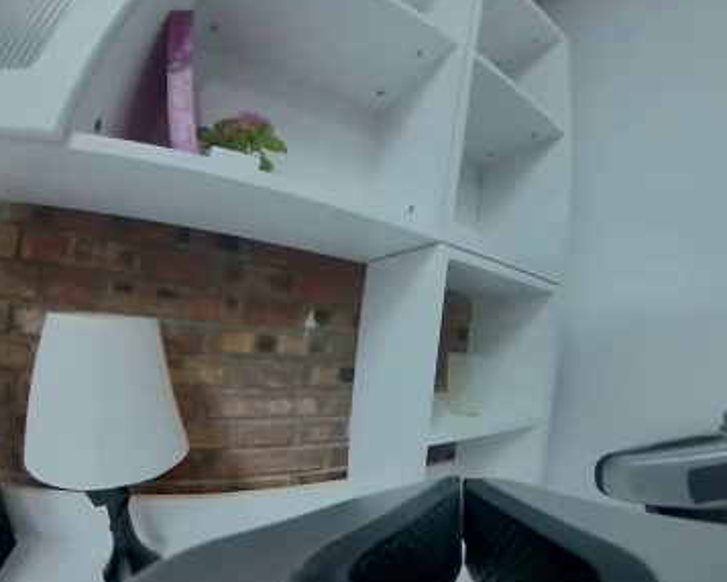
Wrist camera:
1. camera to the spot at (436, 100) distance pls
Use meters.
Roughly 0.430 m.
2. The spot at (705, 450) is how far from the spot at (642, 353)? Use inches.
Roughly 19.4 in.
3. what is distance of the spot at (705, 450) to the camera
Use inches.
Roughly 3.1 in.
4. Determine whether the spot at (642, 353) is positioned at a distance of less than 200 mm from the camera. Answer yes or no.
No.
